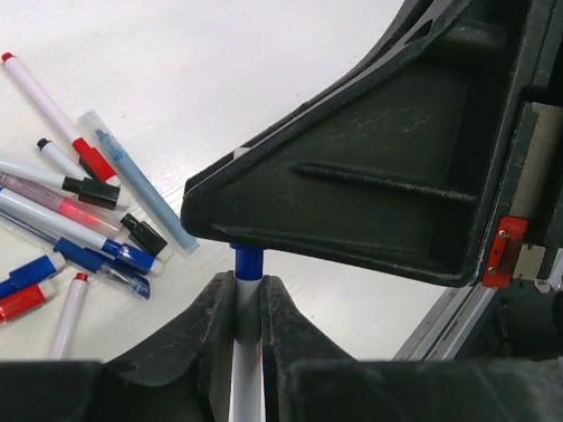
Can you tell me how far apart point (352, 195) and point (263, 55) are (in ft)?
1.022

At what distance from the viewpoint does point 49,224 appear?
259 millimetres

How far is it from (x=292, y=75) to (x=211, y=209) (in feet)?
1.041

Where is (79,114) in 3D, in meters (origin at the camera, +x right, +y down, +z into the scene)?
(-0.138, -0.066, 0.297)

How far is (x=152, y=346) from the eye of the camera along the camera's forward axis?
0.275 ft

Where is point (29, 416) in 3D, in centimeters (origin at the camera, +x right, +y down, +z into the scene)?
(-1.9, 1.5, 3.0)

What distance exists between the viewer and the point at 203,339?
0.286ft

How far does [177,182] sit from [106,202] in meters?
0.061

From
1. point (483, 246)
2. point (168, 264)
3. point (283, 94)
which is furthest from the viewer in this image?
point (283, 94)

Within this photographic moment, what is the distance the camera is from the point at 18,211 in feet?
0.829

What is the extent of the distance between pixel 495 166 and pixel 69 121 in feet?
0.886

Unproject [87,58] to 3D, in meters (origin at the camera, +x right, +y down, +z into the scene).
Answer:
(-0.139, -0.109, 0.313)

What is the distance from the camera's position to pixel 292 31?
43.2 centimetres

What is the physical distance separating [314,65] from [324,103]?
1.095ft

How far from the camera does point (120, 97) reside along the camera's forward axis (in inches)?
12.46

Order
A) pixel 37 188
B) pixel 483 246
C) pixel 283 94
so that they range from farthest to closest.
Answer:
1. pixel 283 94
2. pixel 37 188
3. pixel 483 246

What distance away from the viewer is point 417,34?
12.0cm

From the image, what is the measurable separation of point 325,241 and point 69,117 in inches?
9.37

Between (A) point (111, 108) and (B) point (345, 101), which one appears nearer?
(B) point (345, 101)

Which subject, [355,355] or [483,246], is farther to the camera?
[355,355]

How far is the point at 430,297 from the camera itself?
0.423 m

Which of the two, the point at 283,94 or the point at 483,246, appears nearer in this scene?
the point at 483,246

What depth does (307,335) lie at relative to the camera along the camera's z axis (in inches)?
3.53
